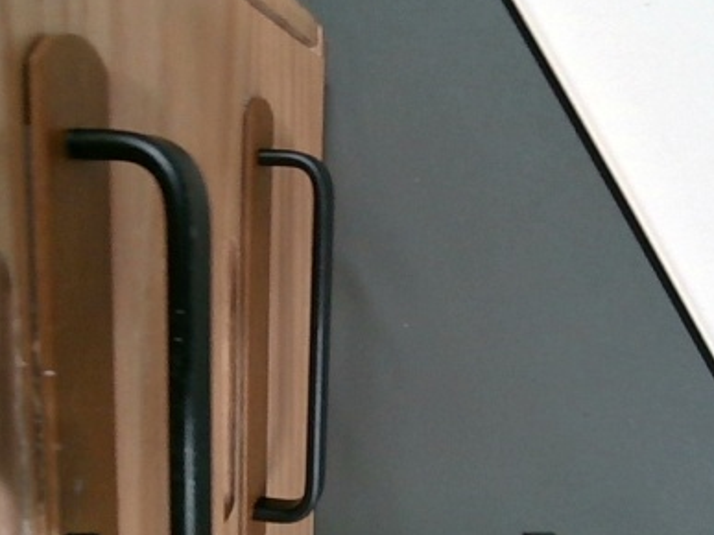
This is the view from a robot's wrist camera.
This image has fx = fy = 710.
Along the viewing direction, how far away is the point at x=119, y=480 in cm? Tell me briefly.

It's roughly 18.9 centimeters from the lens.

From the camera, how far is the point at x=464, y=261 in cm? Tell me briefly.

Maybe 43.0 centimeters.

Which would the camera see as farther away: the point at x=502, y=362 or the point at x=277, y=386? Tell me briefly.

The point at x=502, y=362 is the farther one.

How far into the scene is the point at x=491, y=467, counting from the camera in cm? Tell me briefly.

Depth: 44.1 centimeters.

